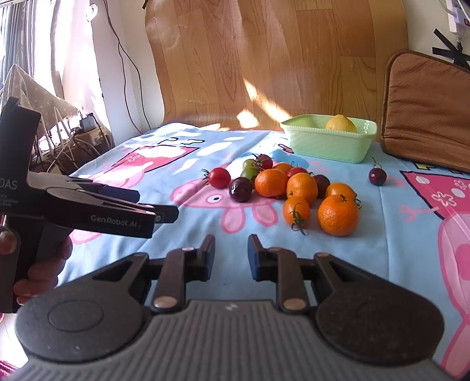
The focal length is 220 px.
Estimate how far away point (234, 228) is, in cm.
22.0
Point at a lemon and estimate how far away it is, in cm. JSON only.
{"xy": [341, 123], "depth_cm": 35.9}
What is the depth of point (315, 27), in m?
0.366
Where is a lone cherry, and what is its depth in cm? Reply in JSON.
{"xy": [377, 176], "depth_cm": 23.9}
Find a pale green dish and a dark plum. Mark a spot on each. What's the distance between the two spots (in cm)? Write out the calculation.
Pale green dish: pixel (329, 145), depth ≈ 31.9 cm
Dark plum: pixel (240, 189), depth ≈ 25.4 cm
Difference in the image plane ≈ 16.2 cm
Depth difference = 31.9 - 25.4 = 6.5 cm
Distance = sqrt(difference in the image plane^2 + depth difference^2) = sqrt(16.2^2 + 6.5^2) = 17.5 cm
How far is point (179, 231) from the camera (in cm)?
22.8
